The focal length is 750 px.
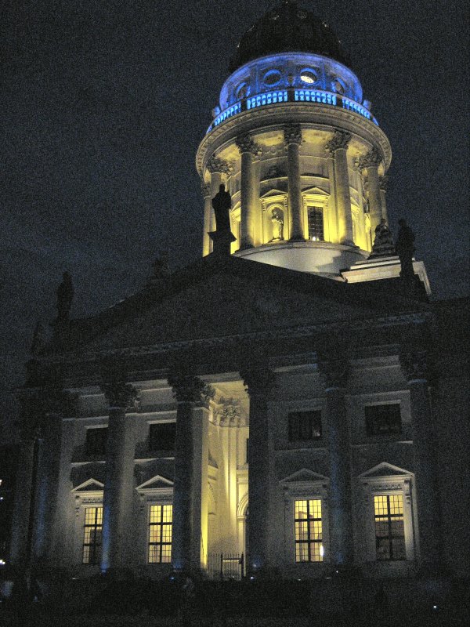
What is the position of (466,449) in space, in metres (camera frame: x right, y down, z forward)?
(9.84, 5.78, 31.69)

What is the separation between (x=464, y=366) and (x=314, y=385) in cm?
705

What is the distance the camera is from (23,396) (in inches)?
1638

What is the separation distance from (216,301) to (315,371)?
18.7ft

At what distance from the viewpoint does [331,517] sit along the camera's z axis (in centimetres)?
3278

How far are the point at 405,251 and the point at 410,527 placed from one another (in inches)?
484

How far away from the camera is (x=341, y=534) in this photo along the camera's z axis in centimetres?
3027

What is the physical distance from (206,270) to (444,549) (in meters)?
16.2

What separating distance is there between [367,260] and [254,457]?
665 inches

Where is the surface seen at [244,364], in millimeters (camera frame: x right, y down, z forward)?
(447, 2344, 34062)

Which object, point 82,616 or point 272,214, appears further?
point 272,214

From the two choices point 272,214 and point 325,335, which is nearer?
point 325,335

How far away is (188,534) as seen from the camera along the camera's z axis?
32.2 m

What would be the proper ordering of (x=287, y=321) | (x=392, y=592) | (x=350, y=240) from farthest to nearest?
(x=350, y=240), (x=287, y=321), (x=392, y=592)

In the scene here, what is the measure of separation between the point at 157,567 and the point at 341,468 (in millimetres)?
10428

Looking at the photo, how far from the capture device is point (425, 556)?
28.8 metres

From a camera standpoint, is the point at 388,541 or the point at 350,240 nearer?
the point at 388,541

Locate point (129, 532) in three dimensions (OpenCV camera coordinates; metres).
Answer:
(-4.96, 10.32, 35.12)

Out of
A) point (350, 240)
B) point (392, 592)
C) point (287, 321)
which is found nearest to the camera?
point (392, 592)

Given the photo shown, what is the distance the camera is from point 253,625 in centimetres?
2559

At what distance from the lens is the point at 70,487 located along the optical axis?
37.2 meters

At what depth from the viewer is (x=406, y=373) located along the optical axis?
3172 centimetres

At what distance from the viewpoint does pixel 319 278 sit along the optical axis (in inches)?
1328
